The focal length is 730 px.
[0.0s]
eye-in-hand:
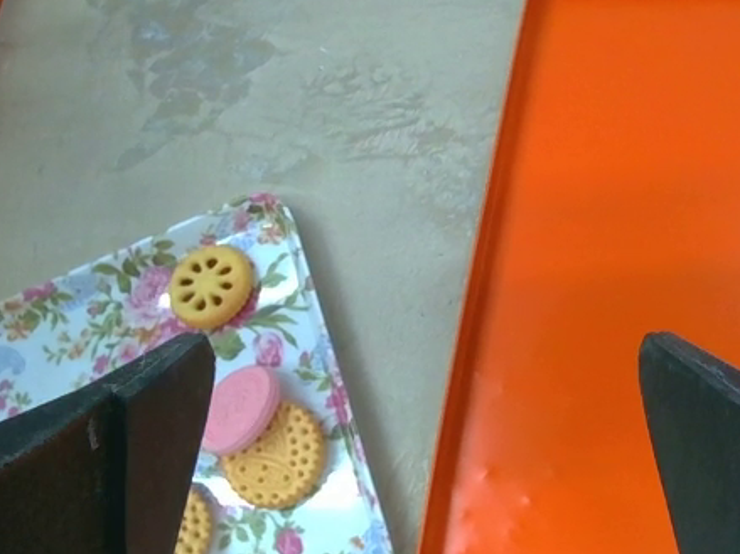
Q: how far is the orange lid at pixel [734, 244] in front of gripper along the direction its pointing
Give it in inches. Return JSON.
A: {"value_in": 5.2}
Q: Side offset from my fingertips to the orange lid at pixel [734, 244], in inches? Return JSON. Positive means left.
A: {"left_in": -5.4}
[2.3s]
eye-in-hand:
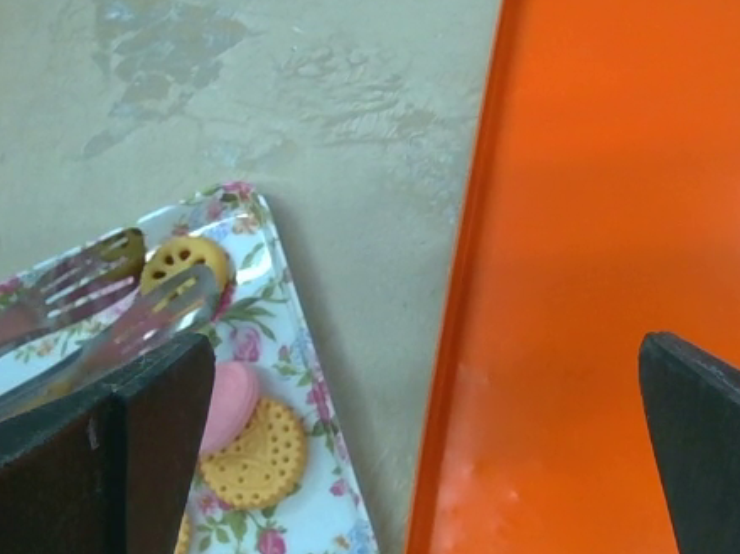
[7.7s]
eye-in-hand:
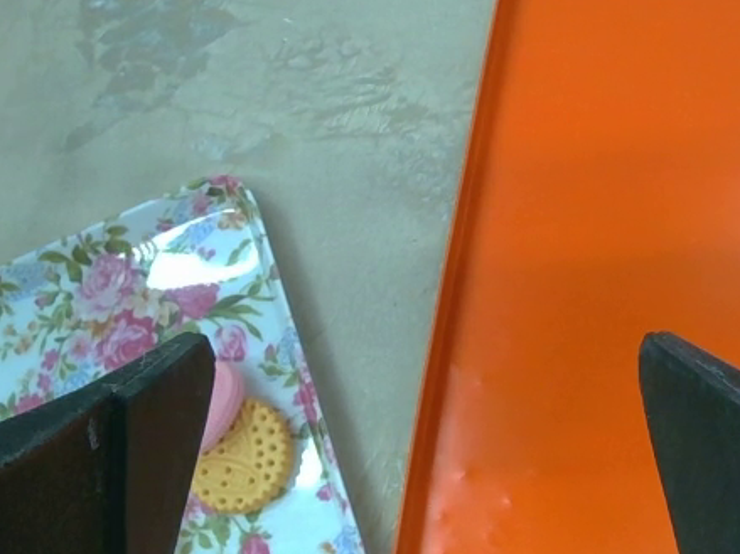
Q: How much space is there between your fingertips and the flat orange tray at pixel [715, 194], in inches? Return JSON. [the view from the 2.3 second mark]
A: {"value_in": 8.7}
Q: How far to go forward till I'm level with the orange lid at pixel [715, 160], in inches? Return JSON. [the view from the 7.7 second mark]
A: {"value_in": 6.2}
